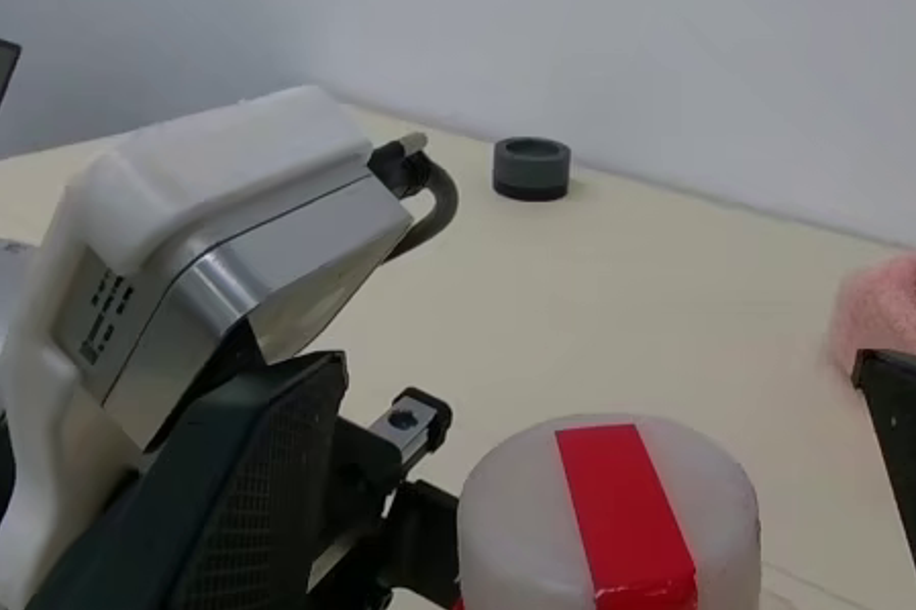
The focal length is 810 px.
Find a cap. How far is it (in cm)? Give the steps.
Pixel: (608, 562)
Endpoints: (462, 574), (759, 561)
Size in the image = √((759 − 462)² + (574 − 561)²) = 297 px
Real size ≈ 3.7 cm
Depth = focal length × real size ÷ size in the image = 810 × 3.7 ÷ 297 = 10.1 cm
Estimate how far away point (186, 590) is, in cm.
6.0
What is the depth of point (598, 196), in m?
0.673
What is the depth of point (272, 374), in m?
0.088
